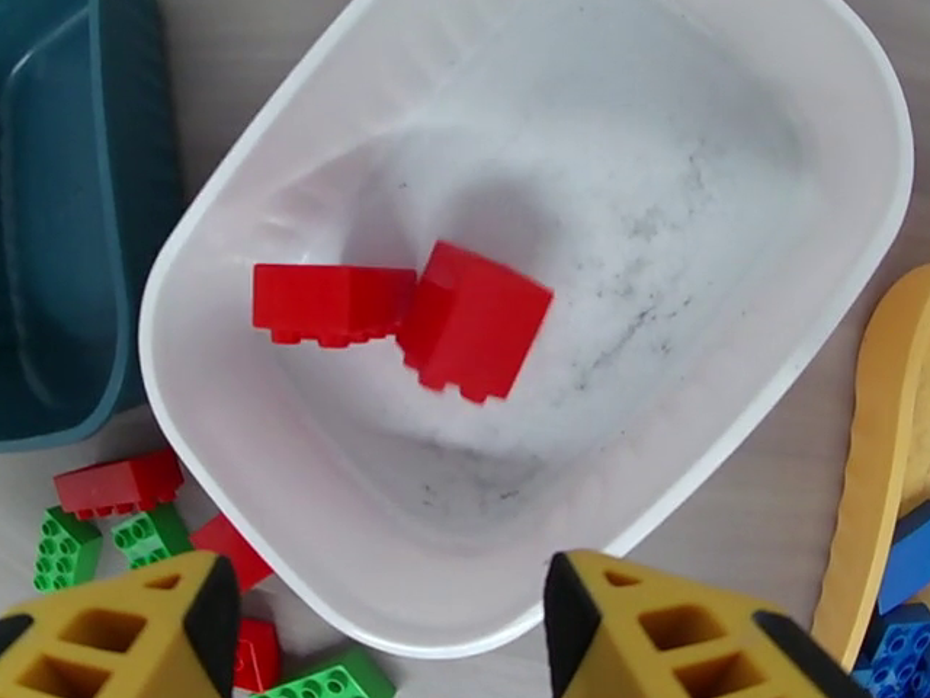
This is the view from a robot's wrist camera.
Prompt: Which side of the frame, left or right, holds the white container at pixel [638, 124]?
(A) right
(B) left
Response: (A) right

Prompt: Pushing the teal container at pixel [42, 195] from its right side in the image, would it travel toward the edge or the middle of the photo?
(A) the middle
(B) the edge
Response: (B) the edge

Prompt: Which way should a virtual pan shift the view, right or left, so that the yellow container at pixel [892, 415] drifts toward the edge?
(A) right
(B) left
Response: (B) left

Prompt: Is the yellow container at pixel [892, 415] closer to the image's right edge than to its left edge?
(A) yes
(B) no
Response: (A) yes

